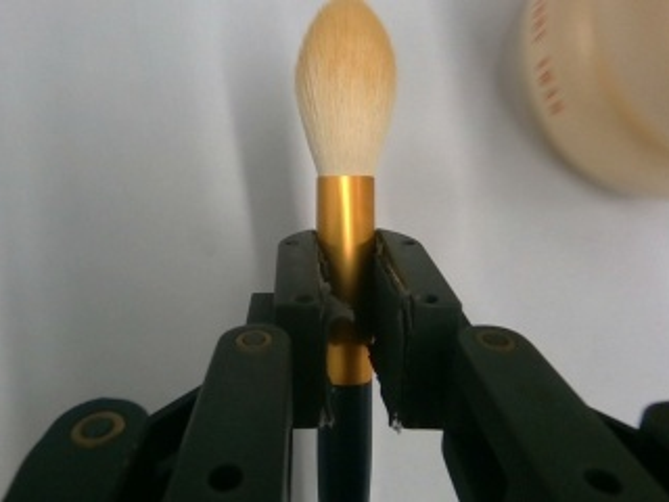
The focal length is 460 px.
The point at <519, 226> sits 17 cm from the camera.
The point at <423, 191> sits 16 cm from the camera.
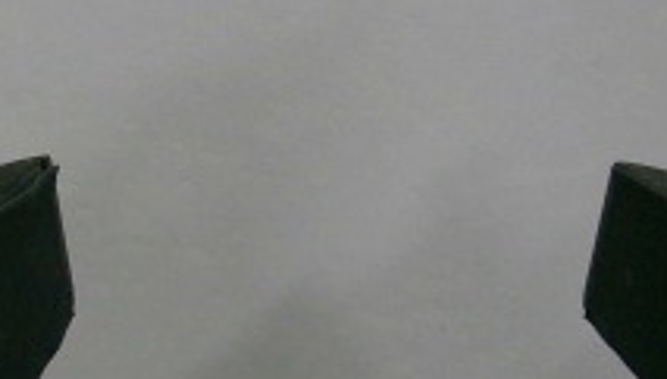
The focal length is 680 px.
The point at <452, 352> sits 14 cm from the camera.
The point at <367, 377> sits 14 cm from the camera.
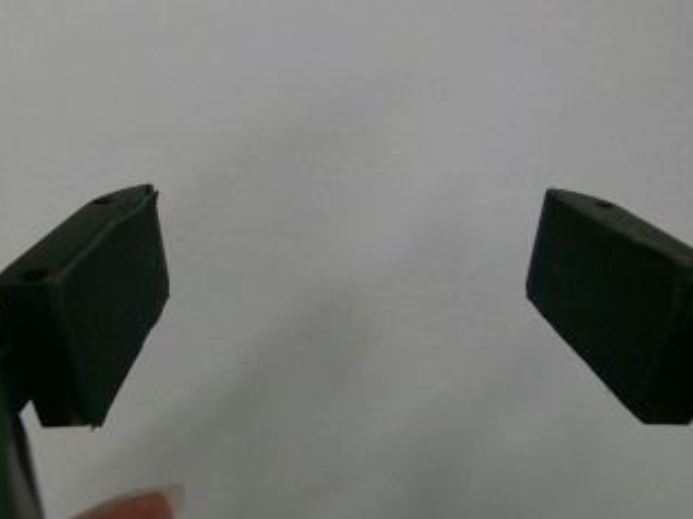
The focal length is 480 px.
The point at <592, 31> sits 19 cm from the camera.
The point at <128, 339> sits 9 cm from the camera.
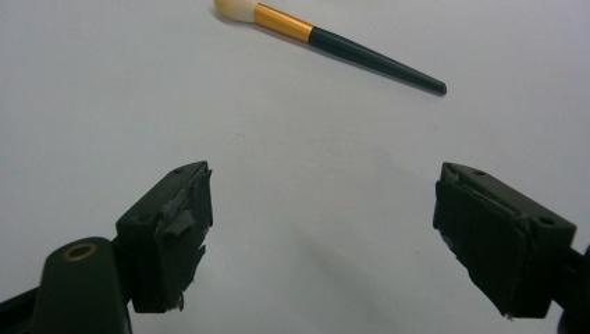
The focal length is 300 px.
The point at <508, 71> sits 23 cm from the camera.
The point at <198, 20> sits 23 cm from the camera.
